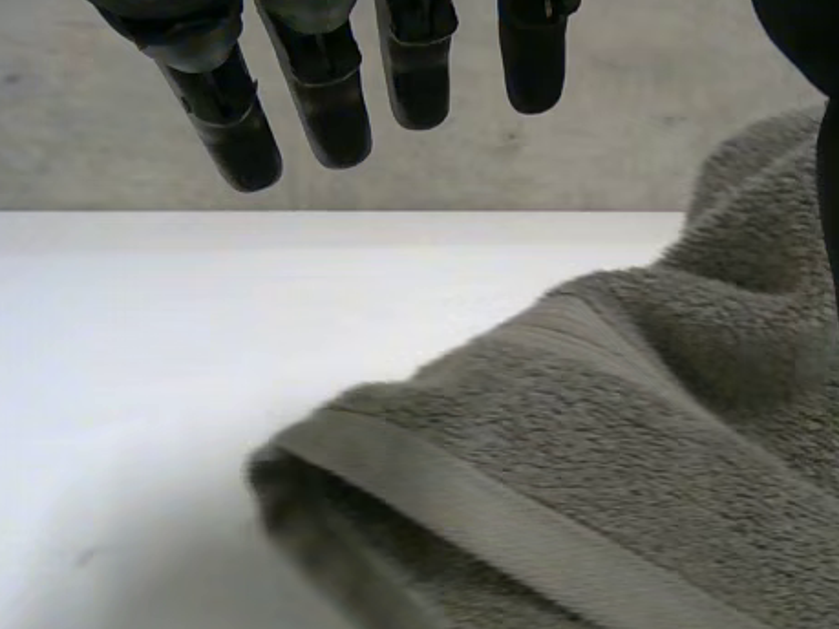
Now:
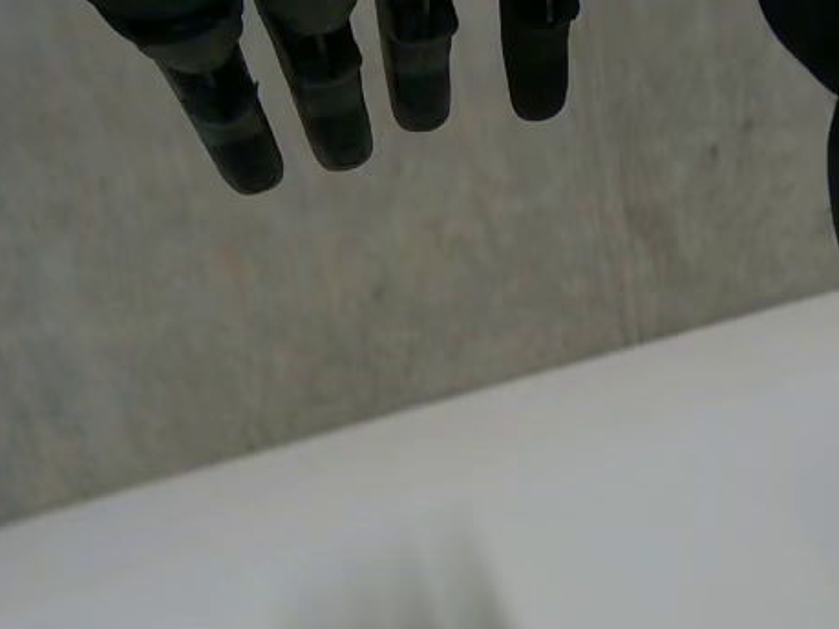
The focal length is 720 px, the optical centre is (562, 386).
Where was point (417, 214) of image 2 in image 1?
[73, 9]
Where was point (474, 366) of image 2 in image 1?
[122, 186]
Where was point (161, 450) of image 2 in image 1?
out of view
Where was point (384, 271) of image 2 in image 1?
[24, 57]
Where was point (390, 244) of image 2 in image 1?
[35, 29]
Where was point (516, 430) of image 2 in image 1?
[135, 245]
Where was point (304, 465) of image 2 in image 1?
out of view
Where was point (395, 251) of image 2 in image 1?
[41, 39]
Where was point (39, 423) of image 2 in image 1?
out of view
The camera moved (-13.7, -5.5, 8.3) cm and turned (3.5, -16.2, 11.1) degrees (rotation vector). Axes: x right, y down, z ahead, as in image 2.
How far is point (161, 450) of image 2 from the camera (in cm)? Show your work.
Match in image 1: out of view, so can't triangulate
Depth by eye: about 55.6 cm
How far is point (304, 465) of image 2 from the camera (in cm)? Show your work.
Match in image 1: out of view, so can't triangulate
Depth by eye: about 53.4 cm
